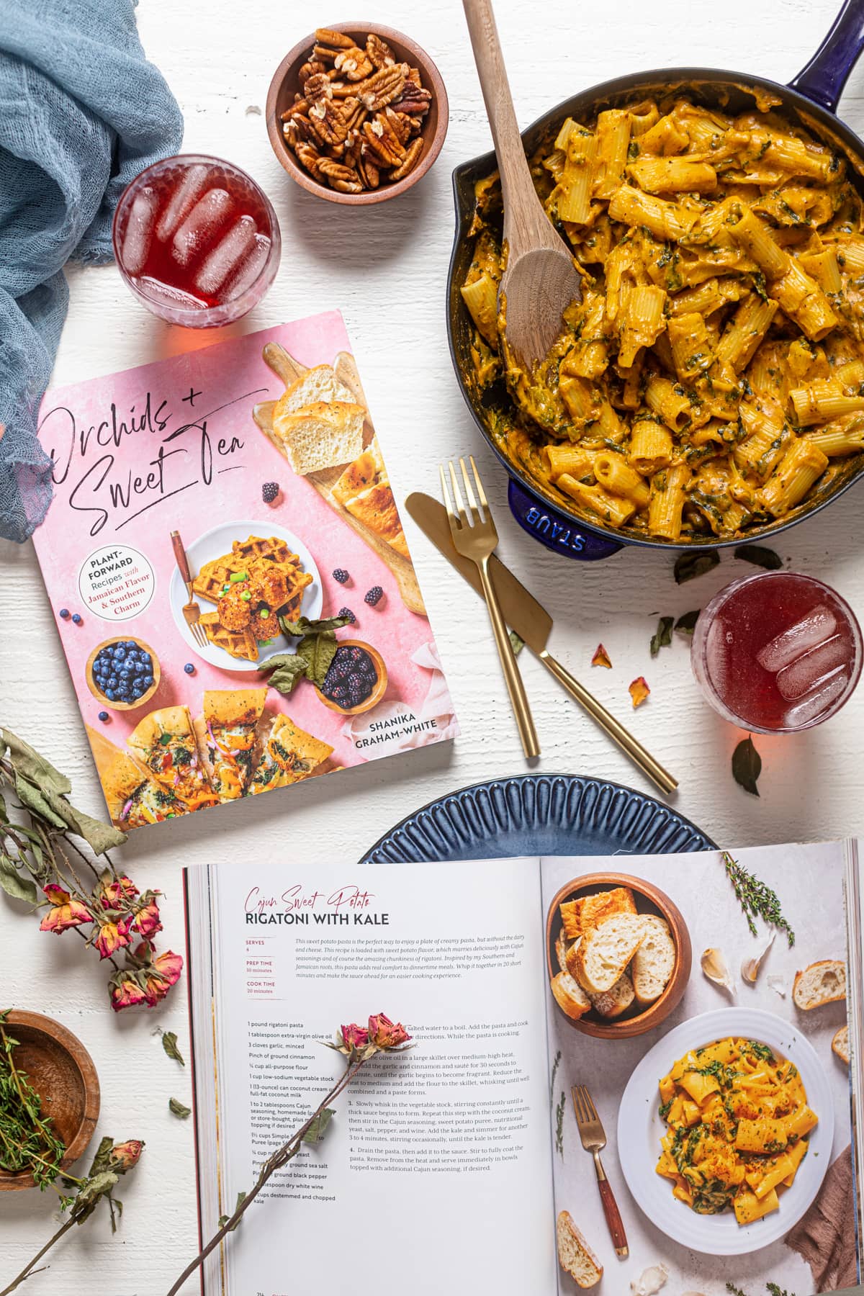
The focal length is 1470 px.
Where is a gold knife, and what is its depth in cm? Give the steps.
Location: (533, 631)
Opposite edges: (413, 494), (670, 792)
Apparent span = √((670 − 413)² + (792 − 494)²) = 394 px
True span ≈ 23.3 cm
Distance from the camera = focal length × true span / apparent span = 1470 × 23.3 / 394 = 86.9 cm
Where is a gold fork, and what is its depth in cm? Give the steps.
Location: (481, 551)
Opposite edges: (450, 463), (533, 756)
Apparent span = √((533 − 450)² + (756 − 463)²) = 305 px
True span ≈ 18.0 cm
Distance from the camera = focal length × true span / apparent span = 1470 × 18.0 / 305 = 86.8 cm
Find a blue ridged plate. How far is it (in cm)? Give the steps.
Location: (539, 823)
Opposite edges: (363, 857), (700, 829)
Apparent span = √((700 − 363)² + (857 − 829)²) = 338 px
True span ≈ 19.7 cm
Distance from the camera = focal length × true span / apparent span = 1470 × 19.7 / 338 = 85.7 cm
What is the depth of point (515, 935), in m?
0.84
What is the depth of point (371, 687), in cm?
87.0
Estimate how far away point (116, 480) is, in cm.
87.9
